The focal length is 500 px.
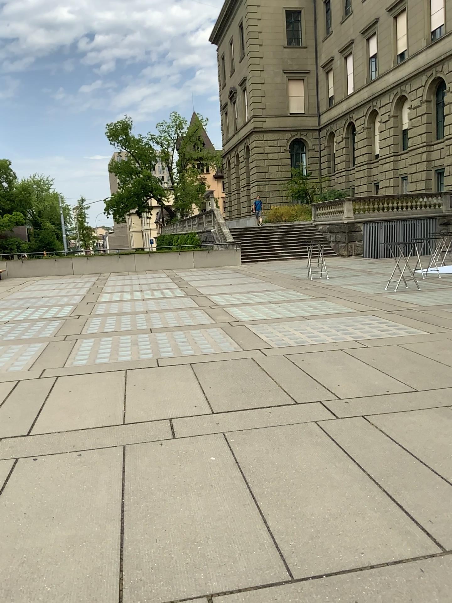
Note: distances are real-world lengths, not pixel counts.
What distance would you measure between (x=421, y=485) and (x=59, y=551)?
2.02 metres

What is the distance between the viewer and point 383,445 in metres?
3.49

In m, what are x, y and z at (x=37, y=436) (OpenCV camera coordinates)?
(-1.46, 1.05, 3.87)

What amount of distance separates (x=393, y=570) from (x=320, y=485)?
2.54ft

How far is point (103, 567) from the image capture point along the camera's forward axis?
91.2 inches

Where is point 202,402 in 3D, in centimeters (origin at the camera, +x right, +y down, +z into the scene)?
(-22, 92, 448)

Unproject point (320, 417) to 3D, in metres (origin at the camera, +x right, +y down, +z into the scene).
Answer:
(0.75, 0.95, 4.05)

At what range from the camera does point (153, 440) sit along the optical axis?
3727 millimetres

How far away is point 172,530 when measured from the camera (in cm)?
259

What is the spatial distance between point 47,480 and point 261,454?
140cm

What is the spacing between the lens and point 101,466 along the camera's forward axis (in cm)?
335

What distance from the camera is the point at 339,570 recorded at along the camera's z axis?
223 centimetres

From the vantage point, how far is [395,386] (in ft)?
15.4

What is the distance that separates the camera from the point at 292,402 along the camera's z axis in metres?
4.39

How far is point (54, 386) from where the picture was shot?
4.98m

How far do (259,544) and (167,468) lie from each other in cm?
100
